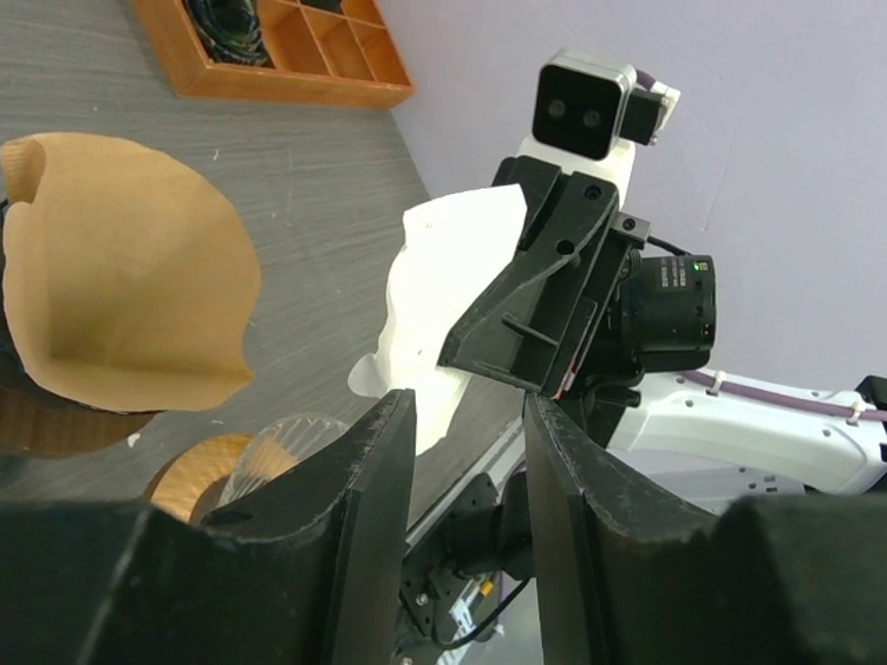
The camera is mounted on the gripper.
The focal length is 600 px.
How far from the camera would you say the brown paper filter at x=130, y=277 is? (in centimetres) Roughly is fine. 26 centimetres
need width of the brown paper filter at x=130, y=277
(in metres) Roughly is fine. 0.09 metres
